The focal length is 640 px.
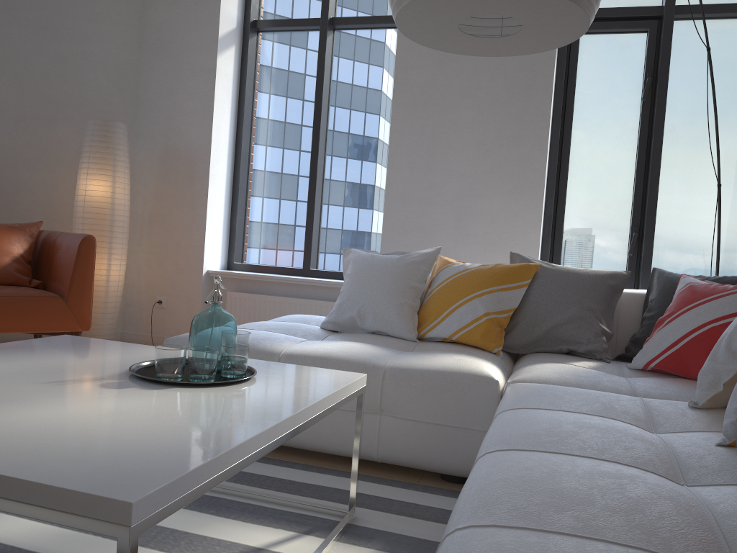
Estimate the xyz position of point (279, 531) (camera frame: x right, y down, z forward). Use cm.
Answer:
(-25, 71, 177)

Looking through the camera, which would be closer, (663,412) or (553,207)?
(663,412)

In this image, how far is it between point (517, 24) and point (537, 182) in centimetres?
192

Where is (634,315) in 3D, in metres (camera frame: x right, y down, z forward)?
(1.19, 0.18, 2.86)

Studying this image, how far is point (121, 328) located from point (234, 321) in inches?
131

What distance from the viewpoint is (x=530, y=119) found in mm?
3897

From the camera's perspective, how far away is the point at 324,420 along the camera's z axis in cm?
233

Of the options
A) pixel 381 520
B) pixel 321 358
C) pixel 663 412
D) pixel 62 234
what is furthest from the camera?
pixel 62 234

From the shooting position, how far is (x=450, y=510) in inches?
79.5

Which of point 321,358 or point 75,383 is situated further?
point 321,358

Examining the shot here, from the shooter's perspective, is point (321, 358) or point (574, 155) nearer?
point (321, 358)

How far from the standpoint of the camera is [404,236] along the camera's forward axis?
4126 millimetres

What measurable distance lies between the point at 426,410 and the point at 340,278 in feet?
8.11

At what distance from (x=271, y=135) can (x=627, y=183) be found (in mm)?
2588

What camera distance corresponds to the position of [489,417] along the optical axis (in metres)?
2.16

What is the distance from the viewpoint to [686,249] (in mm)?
4081

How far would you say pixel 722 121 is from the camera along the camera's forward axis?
4.01 m

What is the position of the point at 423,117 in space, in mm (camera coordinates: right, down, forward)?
(352, -1020, 4083)

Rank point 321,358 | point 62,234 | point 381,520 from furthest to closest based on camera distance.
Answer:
1. point 62,234
2. point 321,358
3. point 381,520

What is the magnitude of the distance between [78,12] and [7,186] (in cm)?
131

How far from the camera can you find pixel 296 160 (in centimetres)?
484

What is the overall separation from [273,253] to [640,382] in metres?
3.22

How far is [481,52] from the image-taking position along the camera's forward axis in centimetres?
202
